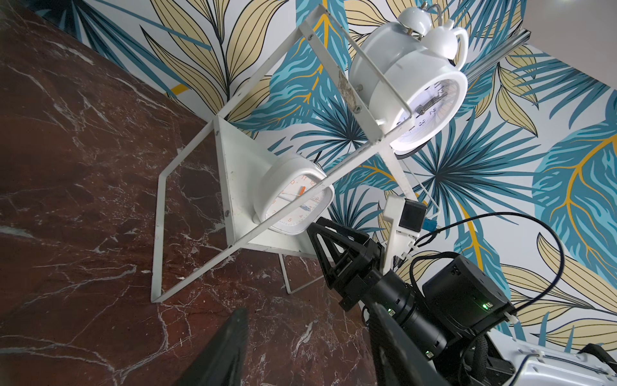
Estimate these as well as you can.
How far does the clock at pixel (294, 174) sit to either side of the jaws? left 1.5 cm
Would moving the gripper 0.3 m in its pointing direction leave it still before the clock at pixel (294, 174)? no
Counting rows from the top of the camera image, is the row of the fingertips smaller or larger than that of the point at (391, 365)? smaller
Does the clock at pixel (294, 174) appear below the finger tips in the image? no
